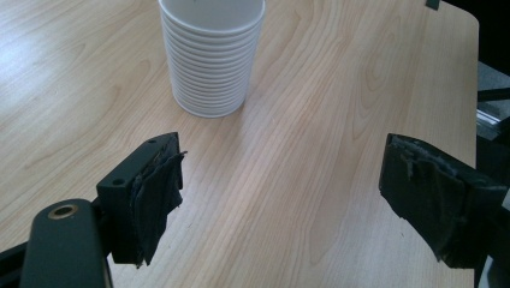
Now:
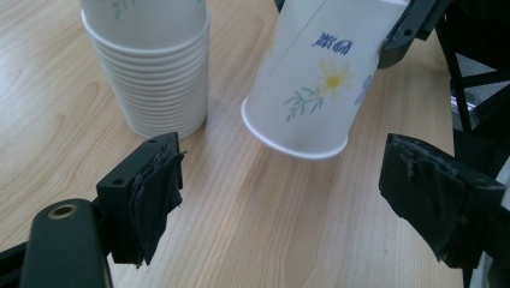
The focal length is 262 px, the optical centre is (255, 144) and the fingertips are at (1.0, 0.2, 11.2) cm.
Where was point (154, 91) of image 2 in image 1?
[204, 69]
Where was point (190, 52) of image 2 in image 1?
[242, 37]
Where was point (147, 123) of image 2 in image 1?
[193, 97]
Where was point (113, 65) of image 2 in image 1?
[173, 37]
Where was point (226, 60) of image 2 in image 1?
[265, 49]
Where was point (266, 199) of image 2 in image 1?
[295, 177]
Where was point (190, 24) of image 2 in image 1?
[248, 12]
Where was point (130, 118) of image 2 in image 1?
[178, 92]
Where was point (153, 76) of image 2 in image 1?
[205, 54]
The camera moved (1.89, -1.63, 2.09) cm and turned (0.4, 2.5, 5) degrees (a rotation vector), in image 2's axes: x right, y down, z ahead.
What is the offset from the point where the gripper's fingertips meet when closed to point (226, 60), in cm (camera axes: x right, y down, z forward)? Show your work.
In image 1: (265, 49)
Lens distortion: small
Corrected for the turn = (265, 49) rotated by (-0.4, -2.5, -5) degrees = (245, 51)
Parallax in x = 245 - 226 = 19 px
Pixels from centre = 245 - 255 = -10 px
Depth = (focal length × move right - pixels from centre × move ahead) / parallax = (262 × 1.89 - (-10) × 2.09) / 19 = (495.18 - (-20.9)) / 19 = 516.08 / 19 = 27.2 cm
Right of the camera = (x - centre x) × depth / focal length = (226 - 255) × 27.2 / 262 = -3.0 cm
Down from the camera = (y - centre y) × depth / focal length = (60 - 144) × 27.2 / 262 = -8.7 cm
From the fingertips = (right, down, depth) - fingertips = (-3.0, -8.7, 27.2) - (1.0, 0.2, 11.2) = (-4.0, -8.9, 16.0) cm
Would the fingertips close on that exact spot? no
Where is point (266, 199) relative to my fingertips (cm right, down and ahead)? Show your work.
In image 1: (295, 177)
Lens distortion: small
Corrected for the turn = (295, 177) rotated by (-0.4, -2.5, -5) degrees = (286, 176)
Parallax in y = 176 - 199 = -23 px
Pixels from centre = 176 - 144 = 32 px
Depth = (focal length × move down - pixels from centre × move ahead) / parallax = (262 × (-1.63) - 32 × 2.09) / (-23) = (-427.06 - 66.88) / (-23) = -493.94 / (-23) = 21.5 cm
Right of the camera = (x - centre x) × depth / focal length = (266 - 255) × 21.5 / 262 = 0.9 cm
Down from the camera = (y - centre y) × depth / focal length = (199 - 144) × 21.5 / 262 = 4.5 cm
From the fingertips = (right, down, depth) - fingertips = (0.9, 4.5, 21.5) - (1.0, 0.2, 11.2) = (-0.1, 4.3, 10.3) cm
Would the fingertips close on that exact spot? no
